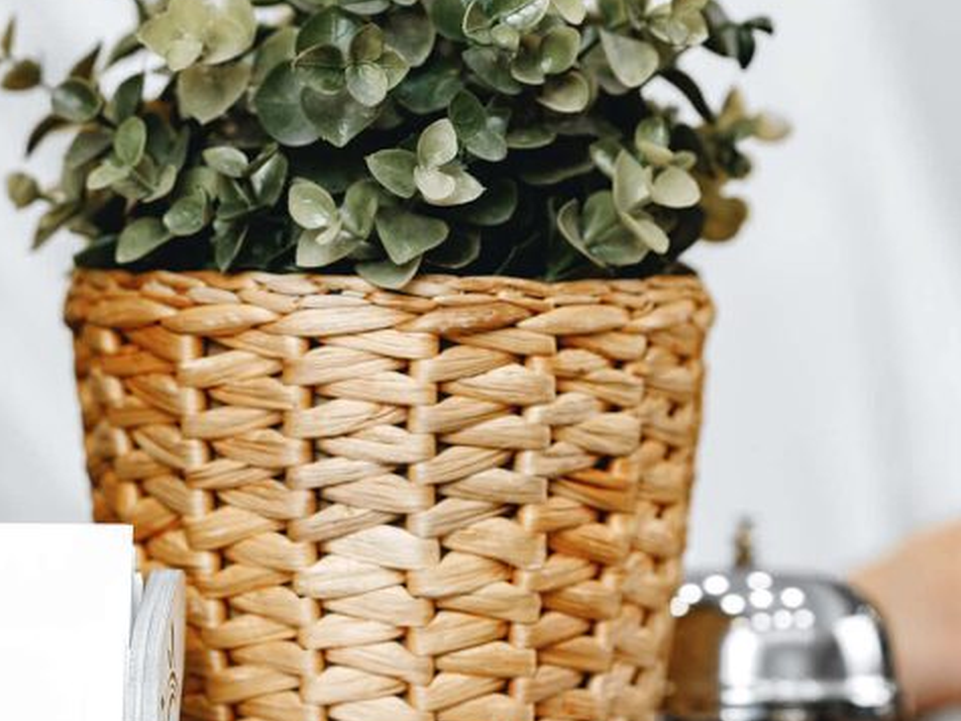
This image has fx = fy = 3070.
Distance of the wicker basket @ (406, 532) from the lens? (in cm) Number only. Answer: 77.6
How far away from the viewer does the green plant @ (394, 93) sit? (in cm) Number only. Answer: 78.9
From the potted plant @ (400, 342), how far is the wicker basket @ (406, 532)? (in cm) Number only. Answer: 4.9
